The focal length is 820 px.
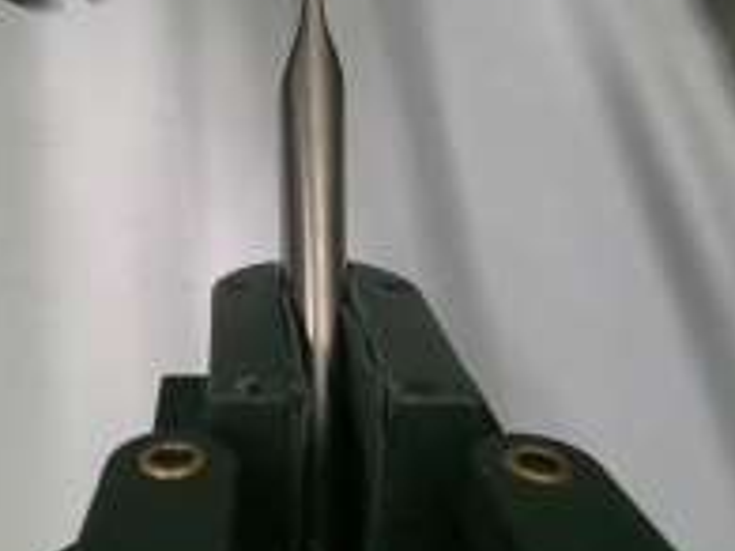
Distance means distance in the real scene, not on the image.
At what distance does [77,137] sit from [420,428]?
0.475ft

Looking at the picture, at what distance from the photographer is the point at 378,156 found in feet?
0.625

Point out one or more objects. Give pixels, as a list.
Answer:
- slim steel utensil handle [314,100]

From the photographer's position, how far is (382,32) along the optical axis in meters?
0.203

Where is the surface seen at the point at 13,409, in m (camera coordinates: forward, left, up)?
(0.164, 0.075, -0.028)

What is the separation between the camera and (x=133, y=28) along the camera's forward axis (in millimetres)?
199

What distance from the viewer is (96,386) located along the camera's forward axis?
167 millimetres

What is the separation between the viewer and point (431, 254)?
0.600 ft

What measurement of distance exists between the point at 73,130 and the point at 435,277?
0.091 metres

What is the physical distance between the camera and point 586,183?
0.192m

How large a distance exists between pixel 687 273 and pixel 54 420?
0.448 feet

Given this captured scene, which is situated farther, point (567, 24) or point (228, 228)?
point (567, 24)

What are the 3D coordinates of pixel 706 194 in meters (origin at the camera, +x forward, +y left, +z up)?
(0.192, -0.072, 0.018)

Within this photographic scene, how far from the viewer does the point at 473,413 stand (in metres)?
0.072

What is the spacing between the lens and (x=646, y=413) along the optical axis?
17.4 cm

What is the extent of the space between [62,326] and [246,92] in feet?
0.232

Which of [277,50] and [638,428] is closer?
[638,428]
